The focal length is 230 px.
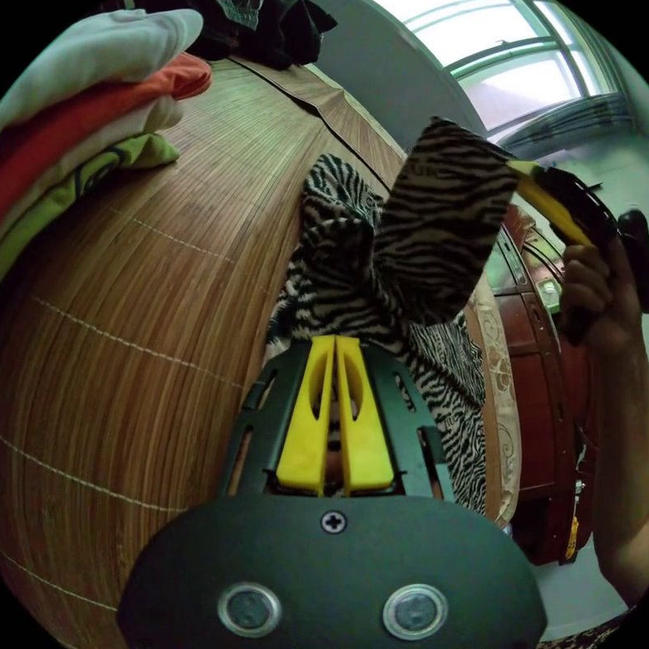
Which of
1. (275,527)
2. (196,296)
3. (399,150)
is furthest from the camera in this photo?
(399,150)

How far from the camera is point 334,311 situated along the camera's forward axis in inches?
11.04

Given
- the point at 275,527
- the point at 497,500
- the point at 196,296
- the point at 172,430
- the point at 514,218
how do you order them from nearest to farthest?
the point at 275,527 → the point at 172,430 → the point at 196,296 → the point at 497,500 → the point at 514,218

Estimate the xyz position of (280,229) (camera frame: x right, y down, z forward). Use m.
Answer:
(-0.052, -0.113, 0.261)

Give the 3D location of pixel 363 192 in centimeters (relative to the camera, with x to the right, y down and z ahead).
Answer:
(7.7, -27.3, 43.2)

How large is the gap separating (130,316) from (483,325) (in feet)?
5.129

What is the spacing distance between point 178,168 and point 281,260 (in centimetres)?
16.1

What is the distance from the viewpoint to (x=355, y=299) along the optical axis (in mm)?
315

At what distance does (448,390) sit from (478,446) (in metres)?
0.302

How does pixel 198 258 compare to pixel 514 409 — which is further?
pixel 514 409

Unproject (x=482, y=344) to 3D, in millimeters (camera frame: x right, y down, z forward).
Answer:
(867, 96, 1082)

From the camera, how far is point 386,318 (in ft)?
1.175

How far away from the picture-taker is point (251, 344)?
0.190 m

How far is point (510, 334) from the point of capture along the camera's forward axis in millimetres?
1243

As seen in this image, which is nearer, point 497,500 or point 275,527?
point 275,527

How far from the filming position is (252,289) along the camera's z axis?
209mm

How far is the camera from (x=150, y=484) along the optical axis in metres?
0.097

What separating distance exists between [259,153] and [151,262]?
248mm

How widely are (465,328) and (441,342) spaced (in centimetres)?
32.6

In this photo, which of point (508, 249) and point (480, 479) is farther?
point (508, 249)

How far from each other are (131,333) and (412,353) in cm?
40.0

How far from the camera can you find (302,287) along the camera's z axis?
0.249 m

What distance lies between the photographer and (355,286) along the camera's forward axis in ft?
1.045
